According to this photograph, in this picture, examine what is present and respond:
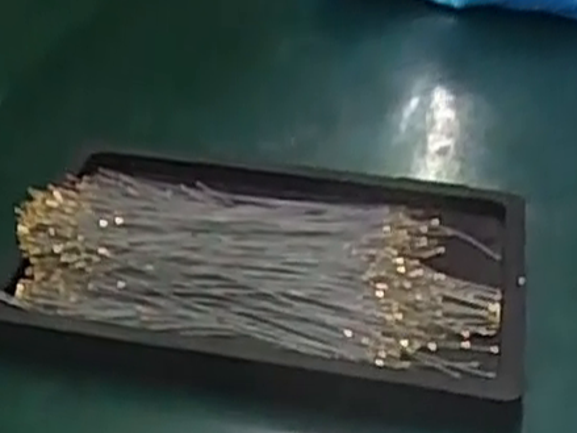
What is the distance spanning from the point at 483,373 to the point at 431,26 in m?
0.336

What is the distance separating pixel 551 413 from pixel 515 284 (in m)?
0.068

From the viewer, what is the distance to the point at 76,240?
1.608 ft

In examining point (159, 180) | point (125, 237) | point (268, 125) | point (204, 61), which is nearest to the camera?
point (125, 237)

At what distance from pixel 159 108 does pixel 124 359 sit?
1.759 feet

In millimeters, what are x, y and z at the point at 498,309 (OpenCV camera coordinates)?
(97, 43, 464)

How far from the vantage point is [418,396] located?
421mm

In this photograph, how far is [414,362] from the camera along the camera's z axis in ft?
1.436

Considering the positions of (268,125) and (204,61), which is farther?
(268,125)

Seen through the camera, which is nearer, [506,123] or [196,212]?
[196,212]

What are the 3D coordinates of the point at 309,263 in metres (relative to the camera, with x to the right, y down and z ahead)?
(0.010, 0.023, 0.477)

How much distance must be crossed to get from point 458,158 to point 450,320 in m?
0.169

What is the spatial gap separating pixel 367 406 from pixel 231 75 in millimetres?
460

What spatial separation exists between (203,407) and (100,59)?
69.9cm

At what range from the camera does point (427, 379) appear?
1.392 ft

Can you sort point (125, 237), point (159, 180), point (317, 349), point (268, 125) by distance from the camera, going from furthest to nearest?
point (268, 125)
point (159, 180)
point (125, 237)
point (317, 349)

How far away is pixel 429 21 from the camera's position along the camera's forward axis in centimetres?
70.7

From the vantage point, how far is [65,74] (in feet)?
3.777

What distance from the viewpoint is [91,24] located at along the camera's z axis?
1005mm

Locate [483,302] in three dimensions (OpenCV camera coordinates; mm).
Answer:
(91, 40, 470)

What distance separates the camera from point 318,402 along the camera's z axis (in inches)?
16.90

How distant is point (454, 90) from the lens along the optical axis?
692 mm
